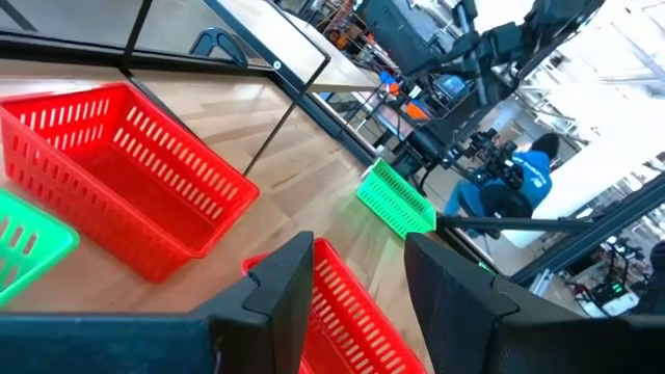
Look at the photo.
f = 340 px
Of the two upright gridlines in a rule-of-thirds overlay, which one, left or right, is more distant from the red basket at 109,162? Right.
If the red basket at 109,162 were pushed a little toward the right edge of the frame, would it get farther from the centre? No.
